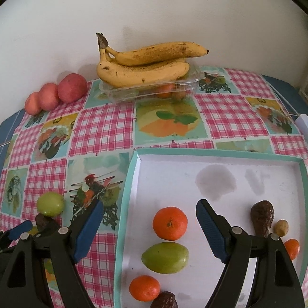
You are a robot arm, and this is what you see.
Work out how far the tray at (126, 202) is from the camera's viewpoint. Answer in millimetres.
The z-distance from the camera to the tray at (126, 202) is 164 mm.
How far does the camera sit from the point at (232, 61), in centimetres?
The z-distance from the camera to the point at (232, 61) is 31.1 cm.
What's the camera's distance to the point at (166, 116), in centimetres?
Relative to the camera, the point at (166, 116) sits at a depth of 24.7 cm.
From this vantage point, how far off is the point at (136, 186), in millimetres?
The camera is separated from the point at (136, 186) by 193 mm.
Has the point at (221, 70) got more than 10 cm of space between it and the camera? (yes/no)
Yes.
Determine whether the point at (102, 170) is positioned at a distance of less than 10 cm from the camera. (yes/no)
No.
